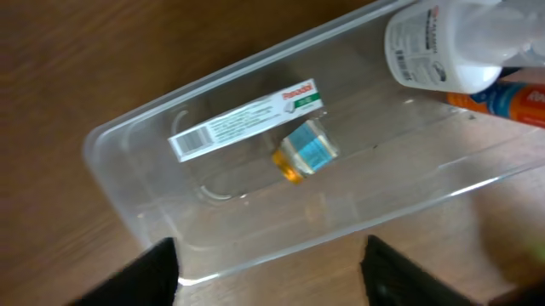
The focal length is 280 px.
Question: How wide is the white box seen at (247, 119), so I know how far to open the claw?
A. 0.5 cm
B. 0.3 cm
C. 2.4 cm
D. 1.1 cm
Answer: C. 2.4 cm

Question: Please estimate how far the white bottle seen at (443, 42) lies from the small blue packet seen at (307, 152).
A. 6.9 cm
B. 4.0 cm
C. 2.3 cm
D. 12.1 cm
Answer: D. 12.1 cm

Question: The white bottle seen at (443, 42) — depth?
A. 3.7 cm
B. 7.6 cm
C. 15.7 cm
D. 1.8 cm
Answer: C. 15.7 cm

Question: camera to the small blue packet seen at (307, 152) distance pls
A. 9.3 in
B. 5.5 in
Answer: A. 9.3 in

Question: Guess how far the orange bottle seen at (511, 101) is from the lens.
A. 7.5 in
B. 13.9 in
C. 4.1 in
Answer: A. 7.5 in

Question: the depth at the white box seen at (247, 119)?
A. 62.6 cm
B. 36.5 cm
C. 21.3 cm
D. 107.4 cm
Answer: C. 21.3 cm

